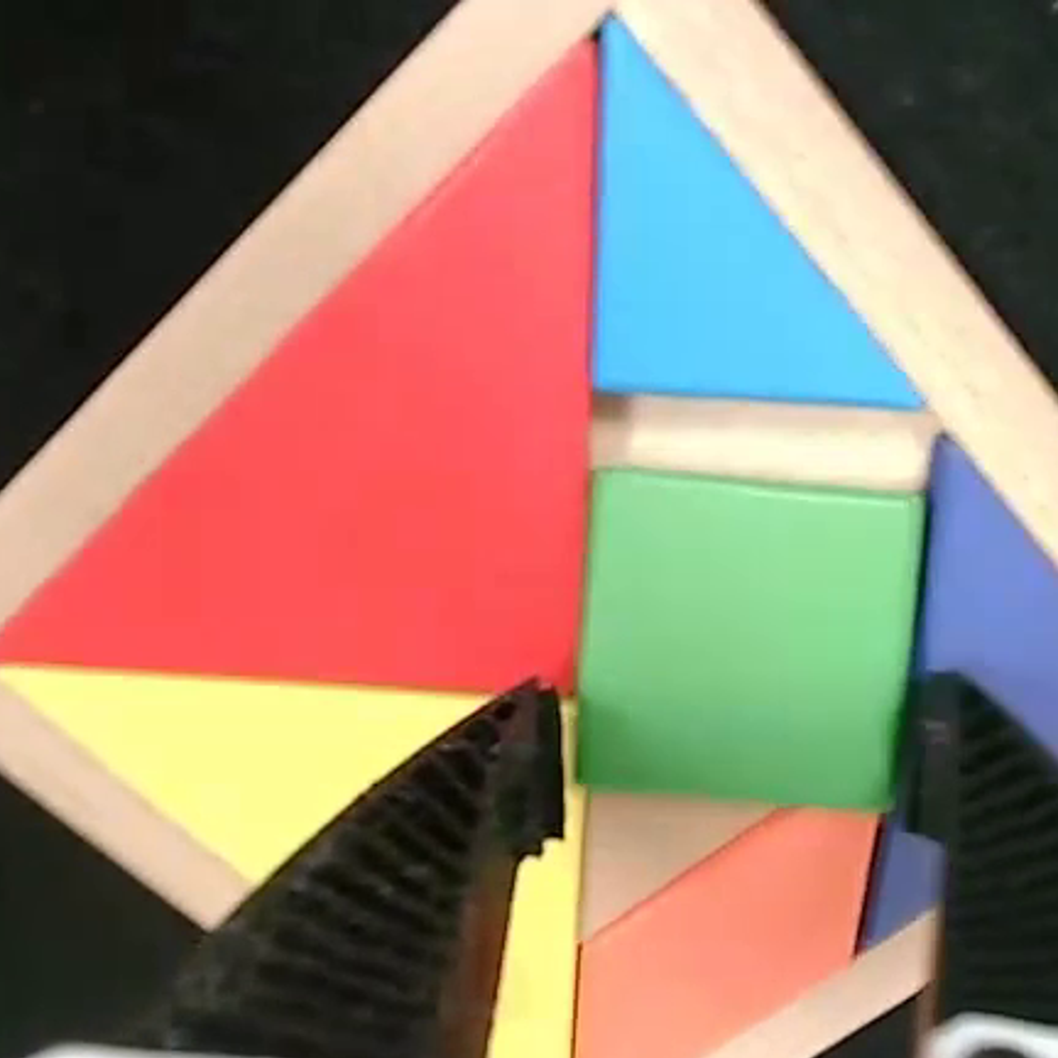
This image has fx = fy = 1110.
<question>width of the green square? In centimeters, please. Use a full sentence.</question>
<answer>The real width of the green square is roughly 3.8 cm.</answer>
<question>Work out how far the square wooden tray at pixel (106, 525) is from the red triangle at pixel (353, 466). In centimeters, please. Use a full sentence.</question>
<answer>A straight line from the square wooden tray to the red triangle would be 2.9 cm long.</answer>
<question>The square wooden tray is how far from the camera? In centimeters, please. Use a full sentence.</question>
<answer>Looking through the camera, the square wooden tray is about 12.6 cm away.</answer>
